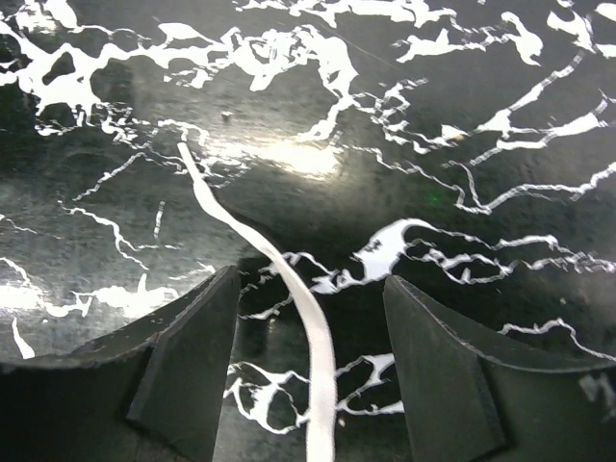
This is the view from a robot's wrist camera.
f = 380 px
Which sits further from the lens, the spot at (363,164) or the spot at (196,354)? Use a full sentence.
Between the spot at (196,354) and the spot at (363,164), the object deeper in the scene is the spot at (363,164).
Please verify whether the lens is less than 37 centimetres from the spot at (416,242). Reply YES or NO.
YES
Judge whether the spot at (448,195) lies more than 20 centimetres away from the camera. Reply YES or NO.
NO
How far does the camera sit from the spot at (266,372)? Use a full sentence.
In this image, the depth of the spot at (266,372) is roughly 15.5 centimetres.
